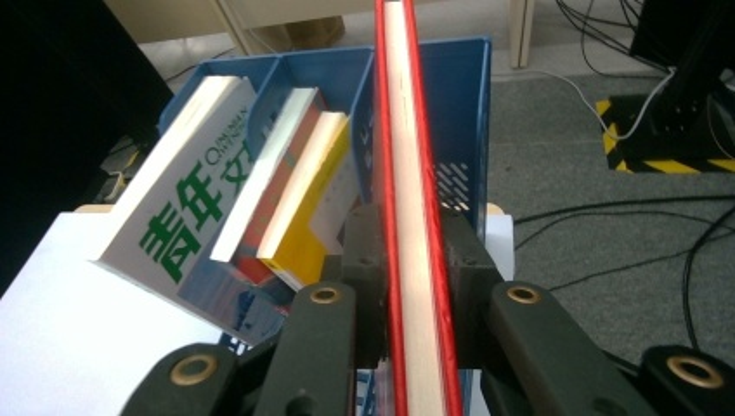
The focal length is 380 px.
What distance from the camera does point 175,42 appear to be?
8.146ft

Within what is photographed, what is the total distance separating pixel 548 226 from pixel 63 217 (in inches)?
47.38

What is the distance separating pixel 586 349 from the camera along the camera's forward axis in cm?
5.6

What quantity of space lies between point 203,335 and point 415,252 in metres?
0.497

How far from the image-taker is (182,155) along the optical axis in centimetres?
29.4

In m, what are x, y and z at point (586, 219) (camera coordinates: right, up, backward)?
(0.660, -0.033, -1.125)

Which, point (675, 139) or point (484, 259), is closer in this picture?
point (484, 259)

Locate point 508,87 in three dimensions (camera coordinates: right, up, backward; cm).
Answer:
(56.6, 48.2, -149.8)

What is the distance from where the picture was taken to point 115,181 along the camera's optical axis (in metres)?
1.712

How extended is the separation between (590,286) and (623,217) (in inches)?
9.91

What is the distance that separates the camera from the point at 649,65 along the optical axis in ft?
4.580

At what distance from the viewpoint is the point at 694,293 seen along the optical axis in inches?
37.50

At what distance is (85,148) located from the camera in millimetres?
1588

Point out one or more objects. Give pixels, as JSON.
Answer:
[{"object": "red book", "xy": [415, 215]}]

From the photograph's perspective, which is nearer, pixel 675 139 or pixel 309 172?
pixel 309 172

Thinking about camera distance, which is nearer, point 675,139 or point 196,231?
point 196,231

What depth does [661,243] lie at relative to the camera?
103.8 centimetres

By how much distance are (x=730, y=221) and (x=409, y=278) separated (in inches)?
54.09
